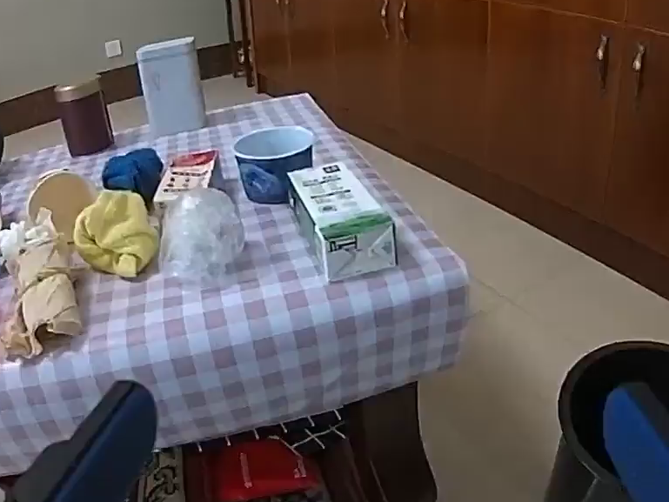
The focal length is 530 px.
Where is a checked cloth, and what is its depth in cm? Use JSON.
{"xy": [235, 336], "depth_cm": 35.1}
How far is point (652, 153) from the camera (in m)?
0.97
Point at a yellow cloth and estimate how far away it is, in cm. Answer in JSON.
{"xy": [117, 234], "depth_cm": 39.0}
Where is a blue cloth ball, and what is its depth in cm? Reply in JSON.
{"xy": [131, 173], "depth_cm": 47.5}
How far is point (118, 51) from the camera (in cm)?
252.4
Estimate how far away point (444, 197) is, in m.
1.49
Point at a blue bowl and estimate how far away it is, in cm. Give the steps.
Location: (272, 161)
Edge pixels: (237, 167), (313, 164)
Span in the image = √((313 − 237)² + (167 − 164)²) = 76 px
Real span ≈ 7.1 cm
Depth = focal length × real span ÷ span in the image = 530 × 7.1 ÷ 76 = 49.5 cm
